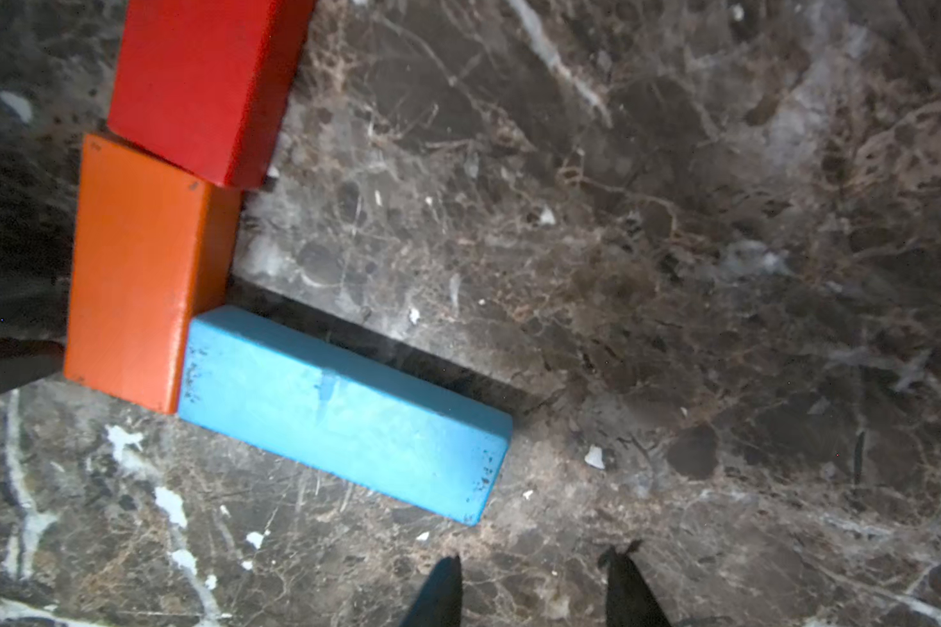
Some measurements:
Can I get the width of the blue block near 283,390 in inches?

1.2 in.

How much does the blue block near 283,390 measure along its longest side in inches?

3.4 in.

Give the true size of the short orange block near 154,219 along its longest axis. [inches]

2.3 in.

